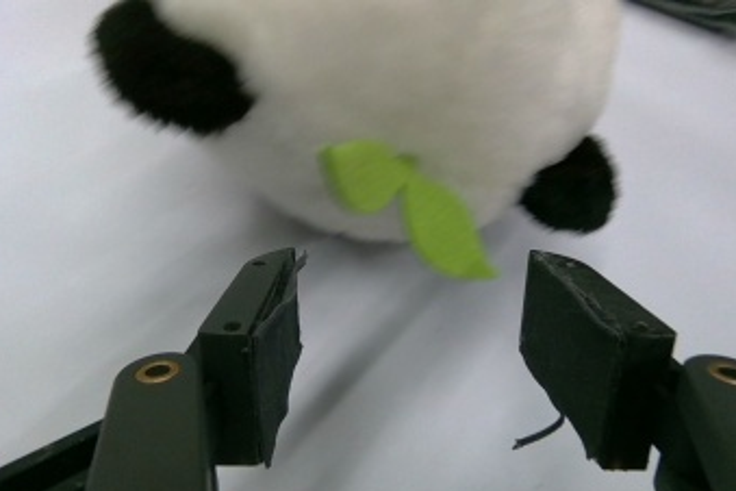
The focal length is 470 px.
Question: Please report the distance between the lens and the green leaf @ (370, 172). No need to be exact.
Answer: 120 mm

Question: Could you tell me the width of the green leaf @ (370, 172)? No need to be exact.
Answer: 20 mm

